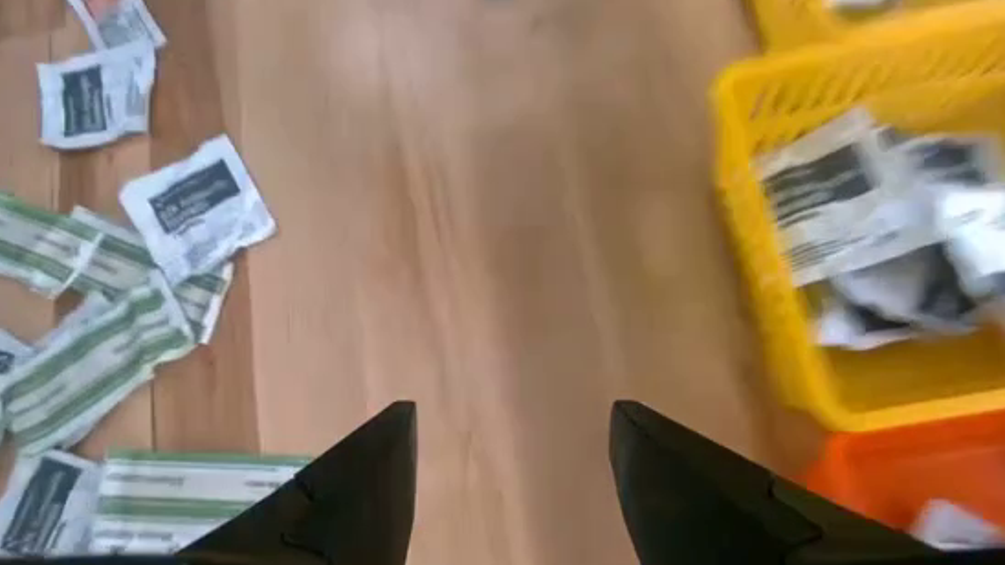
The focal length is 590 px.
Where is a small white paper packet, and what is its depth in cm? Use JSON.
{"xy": [195, 208], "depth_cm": 25.5}
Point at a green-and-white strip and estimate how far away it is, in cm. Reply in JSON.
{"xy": [8, 237], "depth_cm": 26.4}
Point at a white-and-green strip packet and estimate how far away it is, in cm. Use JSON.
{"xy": [171, 494], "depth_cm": 22.3}
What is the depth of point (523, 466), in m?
0.21
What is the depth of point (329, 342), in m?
0.23
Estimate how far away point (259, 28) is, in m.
0.28
